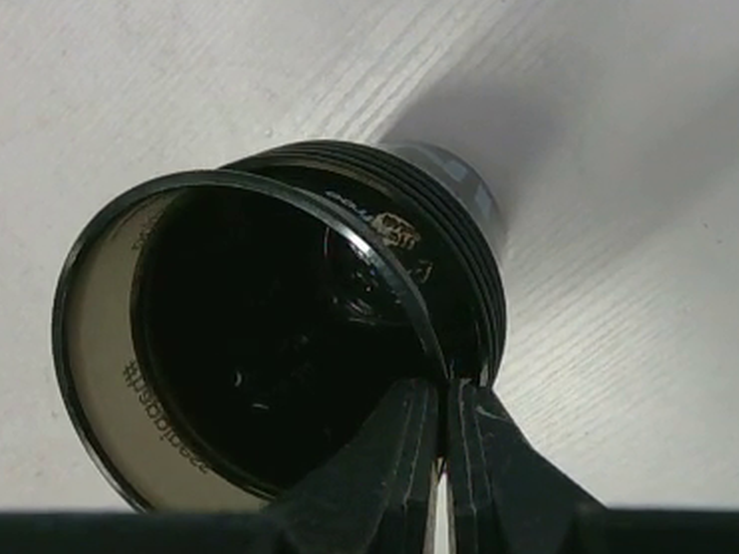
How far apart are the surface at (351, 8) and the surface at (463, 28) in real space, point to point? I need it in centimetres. 4.0 cm.
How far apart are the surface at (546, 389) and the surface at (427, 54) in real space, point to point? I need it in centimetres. 13.3 cm.
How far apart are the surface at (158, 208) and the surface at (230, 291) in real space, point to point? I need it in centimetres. 4.1 cm.
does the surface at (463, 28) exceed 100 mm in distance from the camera Yes.
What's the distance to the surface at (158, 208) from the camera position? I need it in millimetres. 182 mm.
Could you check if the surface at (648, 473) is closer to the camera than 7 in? No.
